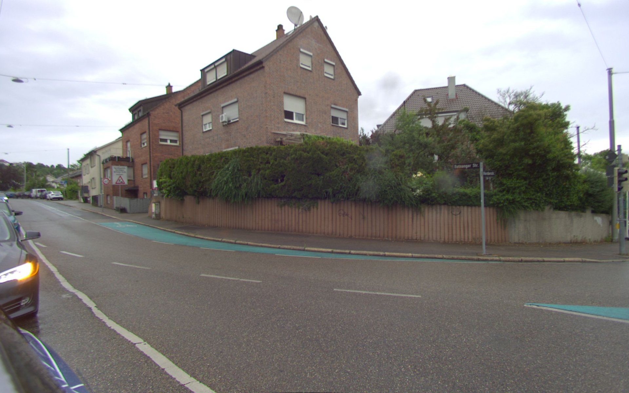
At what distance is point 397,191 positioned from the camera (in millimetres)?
13822

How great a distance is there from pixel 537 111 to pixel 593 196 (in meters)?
6.57

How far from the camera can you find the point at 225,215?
16.9 meters

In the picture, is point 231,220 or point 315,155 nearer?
point 315,155

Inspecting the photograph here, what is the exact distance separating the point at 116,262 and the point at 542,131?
16.0 meters

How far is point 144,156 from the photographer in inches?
1208

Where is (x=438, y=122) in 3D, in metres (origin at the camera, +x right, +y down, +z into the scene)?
(9.51, -5.21, 24.10)

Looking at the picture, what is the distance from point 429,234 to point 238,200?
8961 millimetres

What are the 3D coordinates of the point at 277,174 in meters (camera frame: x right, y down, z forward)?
(-1.48, -0.92, 15.02)

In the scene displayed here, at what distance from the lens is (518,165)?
13845 millimetres

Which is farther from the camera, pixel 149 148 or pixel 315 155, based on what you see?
pixel 149 148

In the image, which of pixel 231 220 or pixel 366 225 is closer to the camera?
pixel 366 225

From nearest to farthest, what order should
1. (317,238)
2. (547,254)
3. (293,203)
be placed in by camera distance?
(547,254), (317,238), (293,203)

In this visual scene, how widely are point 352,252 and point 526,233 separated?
29.5 ft

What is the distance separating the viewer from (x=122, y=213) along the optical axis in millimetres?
28404

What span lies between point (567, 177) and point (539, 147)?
3.22 m

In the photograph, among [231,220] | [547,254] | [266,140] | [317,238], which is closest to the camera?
[547,254]

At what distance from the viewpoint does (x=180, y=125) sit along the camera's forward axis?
102 ft

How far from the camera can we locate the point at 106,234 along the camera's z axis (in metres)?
15.2

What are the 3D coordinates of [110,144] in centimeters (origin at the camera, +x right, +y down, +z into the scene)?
(-2480, -614, 4067)

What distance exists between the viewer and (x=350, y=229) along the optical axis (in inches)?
571

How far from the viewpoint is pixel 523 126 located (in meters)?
13.0

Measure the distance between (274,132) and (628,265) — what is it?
15.3 metres
